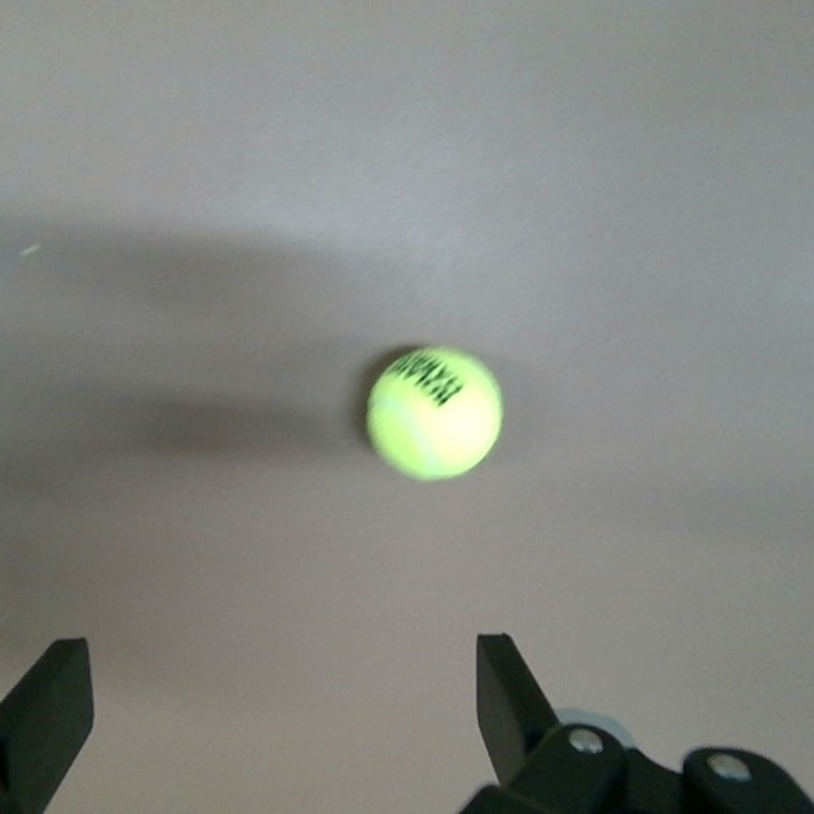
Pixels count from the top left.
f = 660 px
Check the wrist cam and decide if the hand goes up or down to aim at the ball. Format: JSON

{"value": "up"}

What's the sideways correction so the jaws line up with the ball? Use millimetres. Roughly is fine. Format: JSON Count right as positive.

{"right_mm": 64}

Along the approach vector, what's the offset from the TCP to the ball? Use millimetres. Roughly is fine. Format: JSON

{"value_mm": 158}

